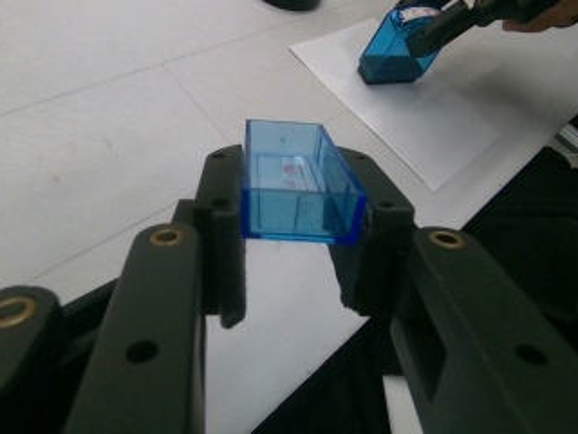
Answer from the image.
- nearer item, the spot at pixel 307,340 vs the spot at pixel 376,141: spot at pixel 307,340
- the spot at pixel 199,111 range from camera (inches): 9
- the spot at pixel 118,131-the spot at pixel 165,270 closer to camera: spot at pixel 165,270
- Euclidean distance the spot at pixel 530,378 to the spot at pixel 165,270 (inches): 2
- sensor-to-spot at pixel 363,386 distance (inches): 9
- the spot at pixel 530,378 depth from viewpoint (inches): 2
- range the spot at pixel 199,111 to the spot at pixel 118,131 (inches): 2
